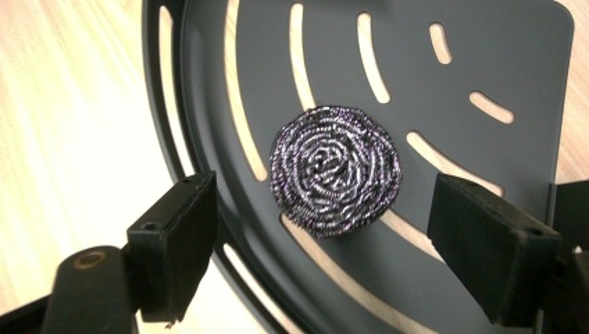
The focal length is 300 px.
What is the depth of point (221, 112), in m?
0.178
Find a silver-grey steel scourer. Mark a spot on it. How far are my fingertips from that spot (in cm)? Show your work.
Where the fingertips would meet: at (317, 184), depth: about 11.2 cm
Silver-grey steel scourer: at (334, 159), depth: about 12.8 cm
Forward = object depth - fingertip depth = 12.8 - 11.2 = 1.6 cm
Right of the fingertips: about 0.8 cm
Down from the fingertips: about -1.0 cm
Straight-line distance = sqrt(forward^2 + right^2 + down^2) = sqrt(1.6^2 + 0.8^2 + (-1.0)^2) = 2.0 cm
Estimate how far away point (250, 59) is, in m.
0.181
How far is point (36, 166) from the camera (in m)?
0.187
